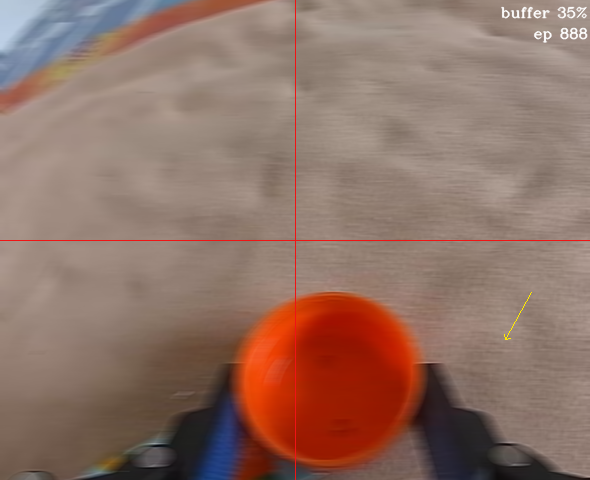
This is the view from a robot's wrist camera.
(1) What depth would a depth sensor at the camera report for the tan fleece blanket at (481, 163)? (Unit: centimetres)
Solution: 15.2cm
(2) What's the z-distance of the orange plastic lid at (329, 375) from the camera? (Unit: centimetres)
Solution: 11.1cm
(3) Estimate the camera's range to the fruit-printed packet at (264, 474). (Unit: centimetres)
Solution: 11.0cm
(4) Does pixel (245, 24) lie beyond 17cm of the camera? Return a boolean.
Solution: true
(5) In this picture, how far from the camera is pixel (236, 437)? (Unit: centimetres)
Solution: 9.8cm
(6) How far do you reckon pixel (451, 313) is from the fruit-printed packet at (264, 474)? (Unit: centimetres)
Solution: 7.5cm
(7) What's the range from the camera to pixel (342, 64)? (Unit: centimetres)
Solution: 20.8cm
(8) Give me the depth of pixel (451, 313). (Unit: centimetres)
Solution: 12.6cm
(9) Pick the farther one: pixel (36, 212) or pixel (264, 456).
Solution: pixel (36, 212)
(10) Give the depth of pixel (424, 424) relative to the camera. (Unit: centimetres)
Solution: 9.5cm
